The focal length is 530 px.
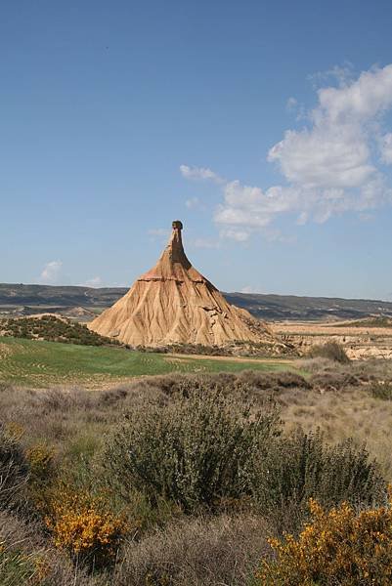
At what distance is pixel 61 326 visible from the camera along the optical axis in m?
58.4

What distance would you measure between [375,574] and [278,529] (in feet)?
5.79

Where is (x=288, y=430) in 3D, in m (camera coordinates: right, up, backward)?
(2.33, -3.45, -13.20)

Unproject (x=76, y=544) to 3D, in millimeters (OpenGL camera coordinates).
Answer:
(-1040, -2195, -4578)

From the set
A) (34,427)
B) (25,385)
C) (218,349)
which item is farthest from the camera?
(218,349)

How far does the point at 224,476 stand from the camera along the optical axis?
6.81 metres

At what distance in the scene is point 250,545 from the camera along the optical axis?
448cm

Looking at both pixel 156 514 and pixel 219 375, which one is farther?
pixel 219 375

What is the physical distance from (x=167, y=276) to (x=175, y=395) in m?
64.1

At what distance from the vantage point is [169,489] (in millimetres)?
6566

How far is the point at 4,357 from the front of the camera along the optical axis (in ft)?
115

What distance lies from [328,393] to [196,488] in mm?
20291

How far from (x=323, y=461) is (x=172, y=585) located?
2.70 meters

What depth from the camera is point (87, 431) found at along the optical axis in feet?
35.7

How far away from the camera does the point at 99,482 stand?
22.4 ft

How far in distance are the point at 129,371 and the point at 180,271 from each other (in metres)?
41.4

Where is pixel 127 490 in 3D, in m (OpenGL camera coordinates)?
(-0.88, -2.53, -6.72)

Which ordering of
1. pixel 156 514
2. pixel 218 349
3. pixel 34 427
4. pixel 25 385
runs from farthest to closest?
pixel 218 349, pixel 25 385, pixel 34 427, pixel 156 514

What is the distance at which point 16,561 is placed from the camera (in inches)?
146

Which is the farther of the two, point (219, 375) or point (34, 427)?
point (219, 375)

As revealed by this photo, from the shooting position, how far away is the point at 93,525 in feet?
15.6

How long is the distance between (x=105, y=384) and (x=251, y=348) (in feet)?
114

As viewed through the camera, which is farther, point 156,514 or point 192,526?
point 156,514
